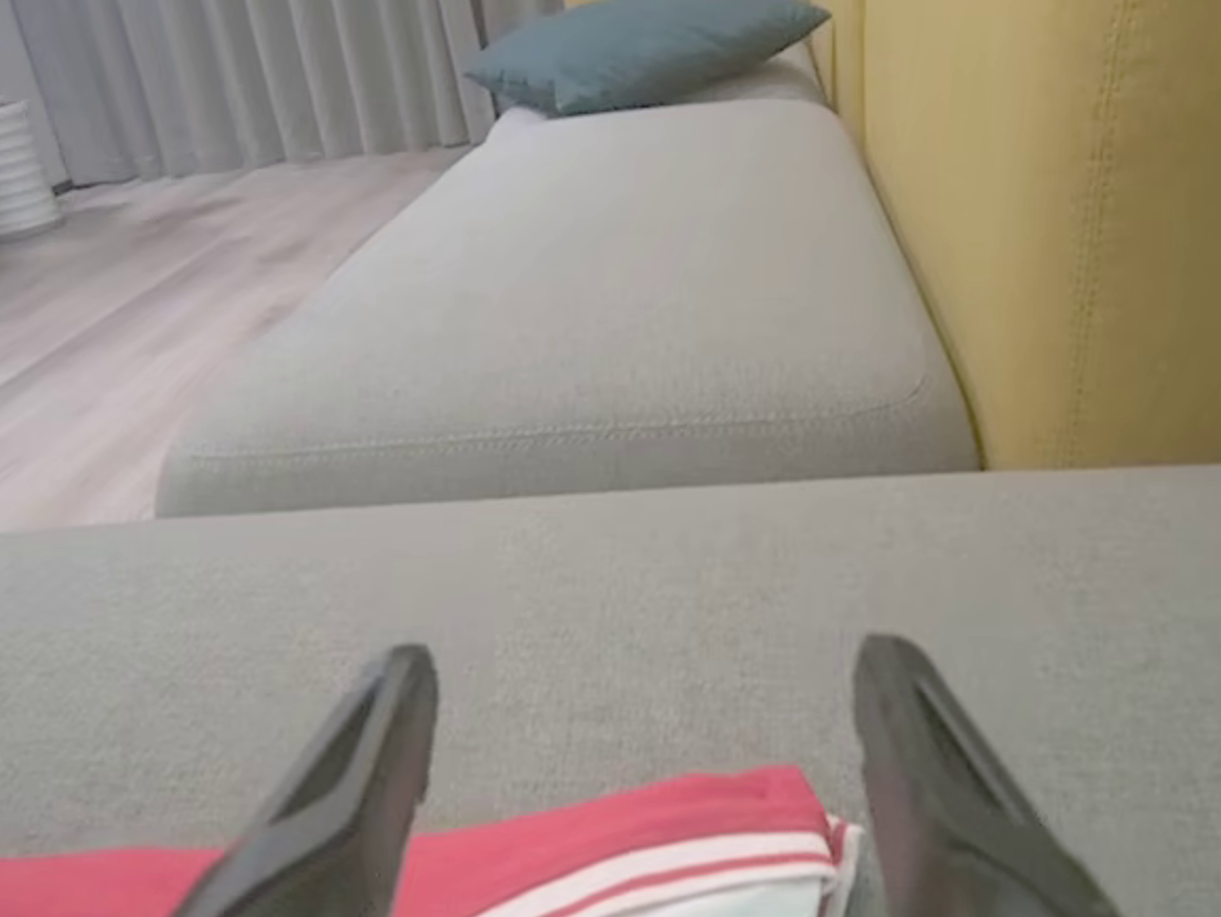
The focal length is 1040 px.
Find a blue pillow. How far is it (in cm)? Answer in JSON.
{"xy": [615, 55], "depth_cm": 159.3}
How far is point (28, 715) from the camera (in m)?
0.381
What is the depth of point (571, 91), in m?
1.583
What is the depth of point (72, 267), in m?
2.747
